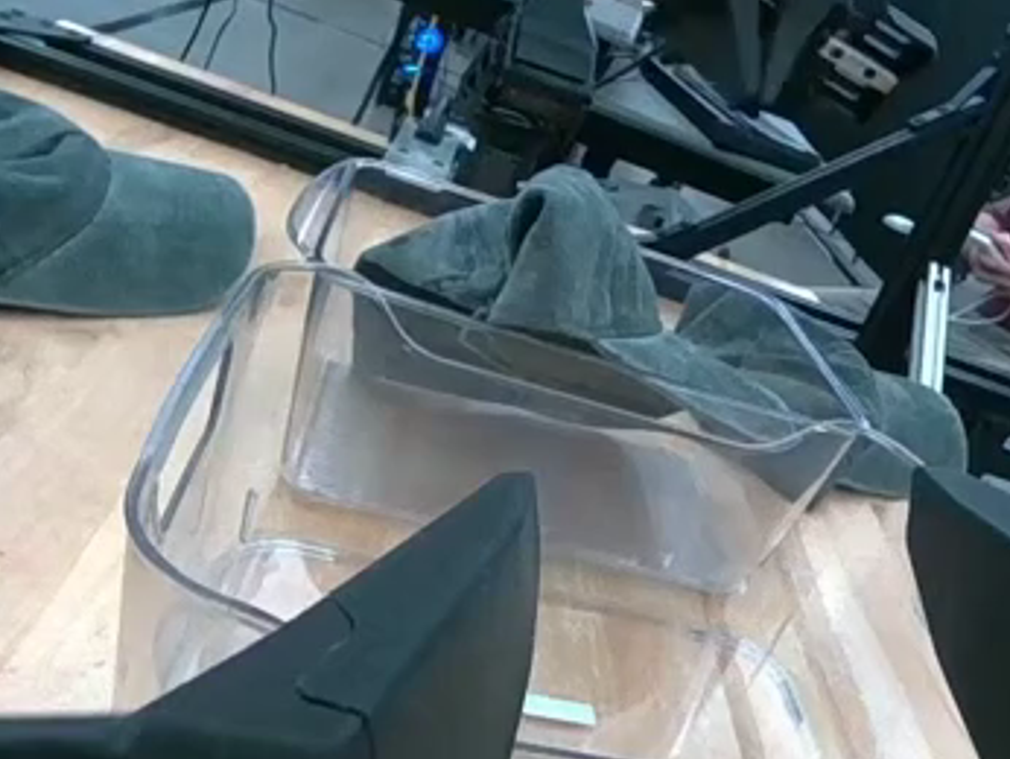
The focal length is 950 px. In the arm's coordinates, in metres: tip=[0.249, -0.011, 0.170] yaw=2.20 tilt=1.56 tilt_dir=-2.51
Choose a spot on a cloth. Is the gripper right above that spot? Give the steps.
Cloth: pixel (523, 240)
Spot straight below the gripper: below the picture
Gap right in the picture ~ -0.034 m
Gap up in the picture ~ 0.242 m
Picture right, in the arm's axes = (cos(yaw), sin(yaw)) = (cos(2.20), sin(2.20)) = (-0.589, 0.808)
Picture up, in the arm's axes = (-sin(yaw), cos(yaw)) = (-0.808, -0.589)
Move = gap right * picture right + gap up * picture up = -0.034 * (-0.589, 0.808) + 0.242 * (-0.808, -0.589) = (-0.176, -0.170) m
Goal = tip + move = (0.249, -0.011) + (-0.176, -0.170) = (0.073, -0.181) m
Distance to move = sqrt((-0.176)**2 + (-0.170)**2) = 0.245 m
Lined up (within 0.02 m)? 0.245 >= 0.02, so no
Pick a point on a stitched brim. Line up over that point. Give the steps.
Stitched brim: pixel (156, 264)
Spot straight below the gripper: below the picture
Gap right in the picture ~ -0.199 m
Gap up in the picture ~ 0.342 m
Picture right, in the arm's axes = (cos(yaw), sin(yaw)) = (cos(2.20), sin(2.20)) = (-0.589, 0.808)
Picture up, in the arm's axes = (-sin(yaw), cos(yaw)) = (-0.808, -0.589)
Move = gap right * picture right + gap up * picture up = -0.199 * (-0.589, 0.808) + 0.342 * (-0.808, -0.589) = (-0.159, -0.362) m
Goal = tip + move = (0.249, -0.011) + (-0.159, -0.362) = (0.090, -0.373) m
Distance to move = sqrt((-0.159)**2 + (-0.362)**2) = 0.395 m
Lined up before moving (within 0.02 m)? 0.395 >= 0.02, so no
